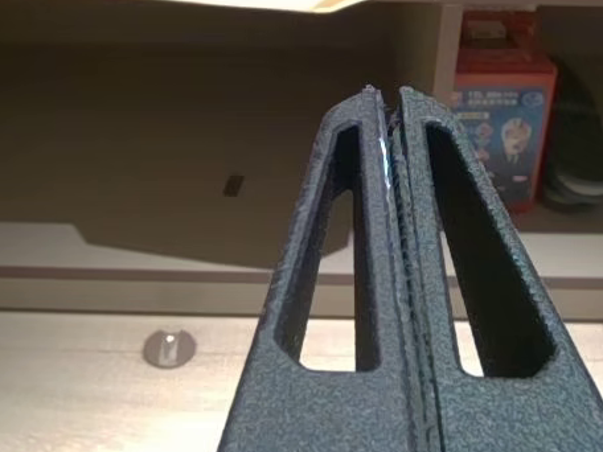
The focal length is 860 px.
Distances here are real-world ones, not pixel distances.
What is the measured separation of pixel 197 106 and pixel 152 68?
0.130m

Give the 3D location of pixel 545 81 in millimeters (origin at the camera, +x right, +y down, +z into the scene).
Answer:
(271, -161, 940)

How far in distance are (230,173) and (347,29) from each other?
13.85 inches

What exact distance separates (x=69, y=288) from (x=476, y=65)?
0.527 metres

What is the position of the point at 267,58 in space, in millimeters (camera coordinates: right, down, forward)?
(-49, -260, 1320)

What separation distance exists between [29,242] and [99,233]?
0.081 metres

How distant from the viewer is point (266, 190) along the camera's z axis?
1.089 meters

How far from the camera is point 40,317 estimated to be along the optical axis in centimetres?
102.7

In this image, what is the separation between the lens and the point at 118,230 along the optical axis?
103.7 cm

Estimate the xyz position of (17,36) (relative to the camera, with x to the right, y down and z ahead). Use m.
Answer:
(-0.441, -0.299, 1.337)

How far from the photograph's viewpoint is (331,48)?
4.393 ft

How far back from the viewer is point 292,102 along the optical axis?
122.7 cm

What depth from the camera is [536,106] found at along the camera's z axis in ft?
3.145

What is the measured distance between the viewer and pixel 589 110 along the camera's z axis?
3.637 ft

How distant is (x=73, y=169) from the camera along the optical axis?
112.1 centimetres

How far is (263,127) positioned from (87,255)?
31.4 cm

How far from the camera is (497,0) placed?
757 millimetres
